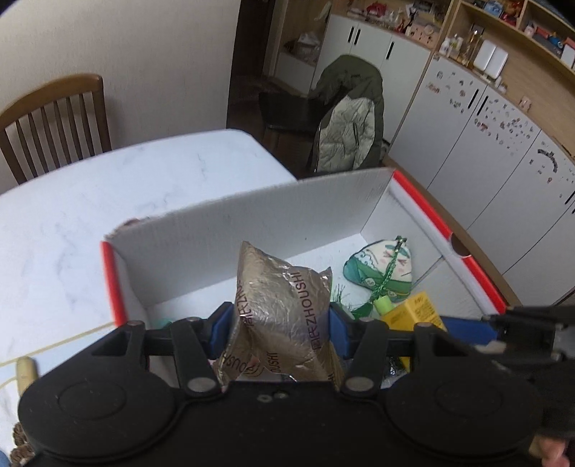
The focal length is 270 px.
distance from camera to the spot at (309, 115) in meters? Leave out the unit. 1.23
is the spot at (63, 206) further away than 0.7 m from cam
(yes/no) No
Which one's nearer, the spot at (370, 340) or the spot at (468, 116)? spot at (370, 340)
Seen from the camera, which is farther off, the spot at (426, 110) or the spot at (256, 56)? spot at (256, 56)
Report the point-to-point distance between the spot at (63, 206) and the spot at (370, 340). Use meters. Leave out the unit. 0.40
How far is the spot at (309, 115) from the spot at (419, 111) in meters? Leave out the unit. 0.82
